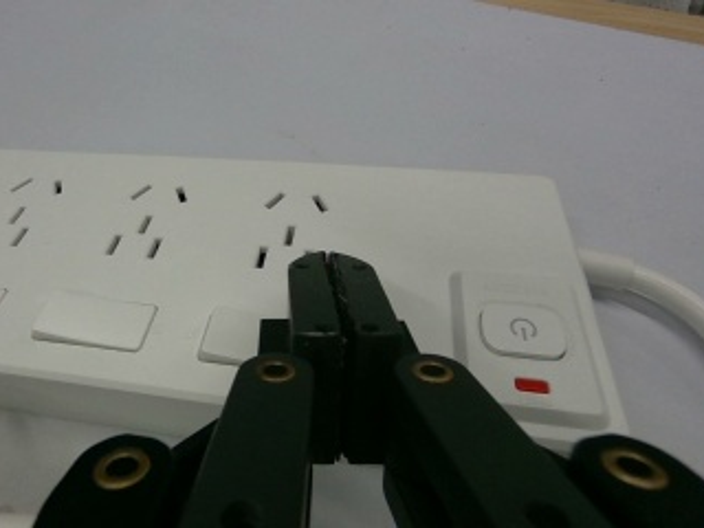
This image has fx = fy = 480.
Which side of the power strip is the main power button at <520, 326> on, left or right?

Right

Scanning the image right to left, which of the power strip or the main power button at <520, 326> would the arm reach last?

The power strip

